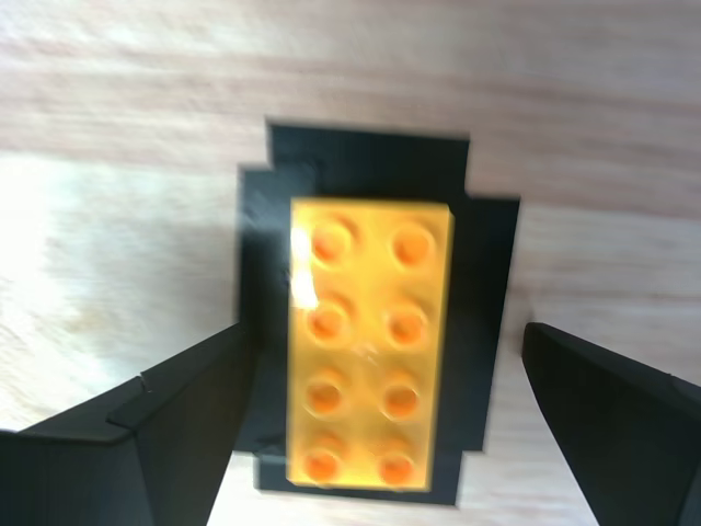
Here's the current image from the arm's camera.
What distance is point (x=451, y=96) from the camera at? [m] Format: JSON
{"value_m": 0.105}
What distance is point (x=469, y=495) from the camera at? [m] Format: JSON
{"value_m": 0.126}
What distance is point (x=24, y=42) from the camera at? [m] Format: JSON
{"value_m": 0.105}
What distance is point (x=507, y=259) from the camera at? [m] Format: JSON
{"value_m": 0.112}
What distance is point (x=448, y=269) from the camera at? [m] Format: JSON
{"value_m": 0.113}
